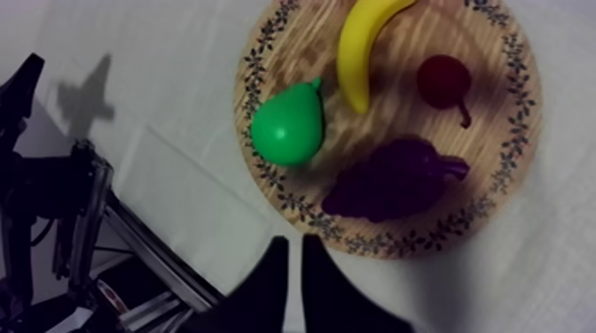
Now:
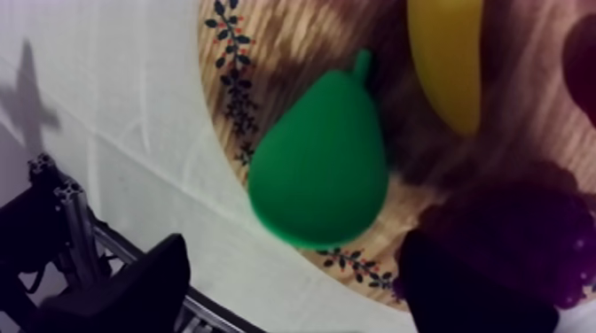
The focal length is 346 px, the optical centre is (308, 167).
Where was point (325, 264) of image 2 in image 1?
[282, 207]
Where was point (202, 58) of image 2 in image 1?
[238, 76]
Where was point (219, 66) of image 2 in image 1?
[246, 81]
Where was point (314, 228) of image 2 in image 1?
[281, 143]
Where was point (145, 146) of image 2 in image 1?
[181, 132]
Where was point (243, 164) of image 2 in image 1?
[246, 136]
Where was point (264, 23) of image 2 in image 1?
[274, 62]
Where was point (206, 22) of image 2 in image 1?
[245, 58]
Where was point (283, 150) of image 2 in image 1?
[273, 105]
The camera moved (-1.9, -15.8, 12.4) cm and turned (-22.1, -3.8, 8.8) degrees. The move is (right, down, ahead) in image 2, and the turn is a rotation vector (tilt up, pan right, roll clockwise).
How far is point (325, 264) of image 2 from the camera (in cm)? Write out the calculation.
In image 1: (282, 207)
Lens distortion: small
Corrected for the turn = (282, 207) rotated by (22.1, 3.8, -8.8) degrees = (301, 73)
Parallax in y = 73 - 264 = -191 px
Pixels from centre = 73 - 167 = -94 px
Depth = (focal length * move down - pixels from centre * move ahead) / parallax = (346 * (-15.8) - (-94) * 12.4) / (-191) = (-5466.8 - (-1165.6)) / (-191) = -4301.2 / (-191) = 22.5 cm
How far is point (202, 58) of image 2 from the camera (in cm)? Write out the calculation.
In image 1: (238, 76)
Lens distortion: too large to triangulate
Depth by eye: about 18.3 cm
